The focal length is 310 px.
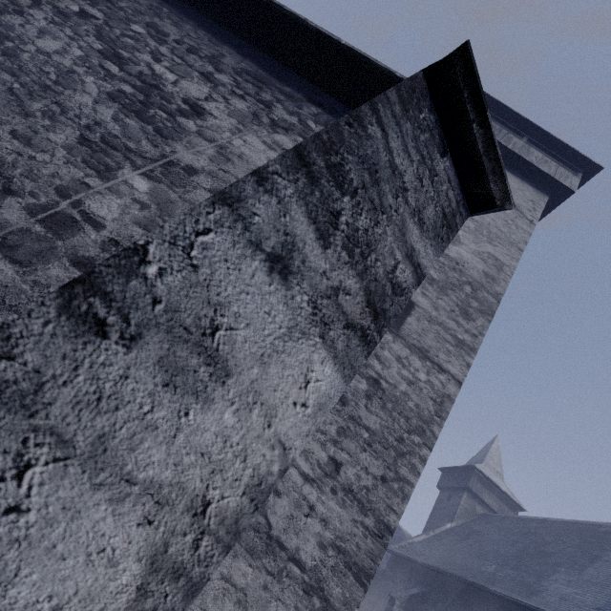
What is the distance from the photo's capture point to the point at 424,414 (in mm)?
4484

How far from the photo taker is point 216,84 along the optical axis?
326 cm

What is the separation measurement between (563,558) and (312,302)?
19526 mm

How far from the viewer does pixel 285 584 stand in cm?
321

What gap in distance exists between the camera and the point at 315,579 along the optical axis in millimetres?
3277

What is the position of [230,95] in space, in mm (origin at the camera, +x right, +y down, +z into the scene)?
(-788, -2203, 3211)

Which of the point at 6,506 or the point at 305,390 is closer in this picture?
the point at 6,506

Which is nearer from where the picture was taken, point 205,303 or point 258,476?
point 205,303

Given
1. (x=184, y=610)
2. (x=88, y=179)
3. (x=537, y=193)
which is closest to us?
(x=184, y=610)

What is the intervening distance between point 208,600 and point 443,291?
18.2 feet

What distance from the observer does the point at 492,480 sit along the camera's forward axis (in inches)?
875

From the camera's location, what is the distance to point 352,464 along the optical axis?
12.9 ft

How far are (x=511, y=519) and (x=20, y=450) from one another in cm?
2605

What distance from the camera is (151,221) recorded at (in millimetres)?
2174

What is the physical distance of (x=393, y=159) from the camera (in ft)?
3.45

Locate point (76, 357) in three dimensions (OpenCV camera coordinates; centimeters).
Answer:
(-36, 8, 48)

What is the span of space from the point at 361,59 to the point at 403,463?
4.81 meters

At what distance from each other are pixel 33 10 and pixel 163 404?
4916 millimetres

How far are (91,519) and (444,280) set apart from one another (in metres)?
6.32

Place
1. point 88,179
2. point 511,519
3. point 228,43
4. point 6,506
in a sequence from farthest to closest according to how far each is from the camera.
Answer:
point 511,519, point 228,43, point 88,179, point 6,506

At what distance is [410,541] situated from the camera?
785 inches

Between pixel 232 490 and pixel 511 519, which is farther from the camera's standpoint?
pixel 511 519

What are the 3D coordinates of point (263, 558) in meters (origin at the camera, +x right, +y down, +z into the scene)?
(-0.44, 2.71, 3.27)
